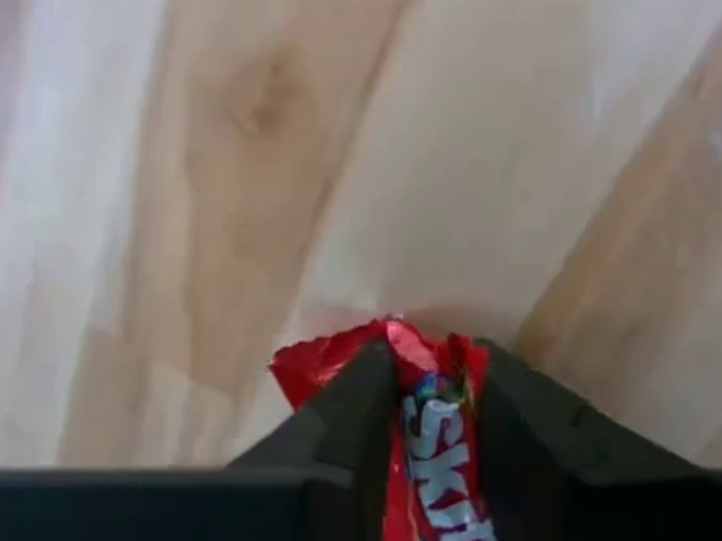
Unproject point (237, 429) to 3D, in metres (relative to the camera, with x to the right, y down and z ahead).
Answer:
(-0.031, 0.040, 0.135)

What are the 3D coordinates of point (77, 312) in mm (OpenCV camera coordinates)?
(-69, 10, 130)

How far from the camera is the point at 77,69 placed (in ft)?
0.35

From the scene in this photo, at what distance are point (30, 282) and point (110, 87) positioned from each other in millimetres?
55

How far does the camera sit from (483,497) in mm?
89

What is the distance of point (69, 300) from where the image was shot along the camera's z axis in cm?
12.9

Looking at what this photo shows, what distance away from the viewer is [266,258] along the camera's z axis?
0.11 metres

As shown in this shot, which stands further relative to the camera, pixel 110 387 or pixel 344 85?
pixel 110 387

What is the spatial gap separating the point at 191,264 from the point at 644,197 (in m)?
0.09

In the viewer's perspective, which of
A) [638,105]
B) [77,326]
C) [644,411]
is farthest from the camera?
[77,326]

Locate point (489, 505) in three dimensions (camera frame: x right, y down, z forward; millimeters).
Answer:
(21, 38, 84)

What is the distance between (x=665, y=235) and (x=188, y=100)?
0.309 feet

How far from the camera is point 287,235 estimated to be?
111 mm

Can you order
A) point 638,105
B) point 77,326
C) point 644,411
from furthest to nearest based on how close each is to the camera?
point 77,326 > point 644,411 > point 638,105

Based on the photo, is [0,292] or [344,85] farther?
[0,292]

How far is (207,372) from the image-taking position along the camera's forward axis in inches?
5.10

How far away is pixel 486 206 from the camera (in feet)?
0.33

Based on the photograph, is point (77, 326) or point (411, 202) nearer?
point (411, 202)

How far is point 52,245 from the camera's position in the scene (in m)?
0.12

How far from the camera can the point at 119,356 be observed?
13.3 cm

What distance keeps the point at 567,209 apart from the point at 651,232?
0.62 inches

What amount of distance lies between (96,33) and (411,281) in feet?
0.26

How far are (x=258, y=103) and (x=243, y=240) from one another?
29 mm
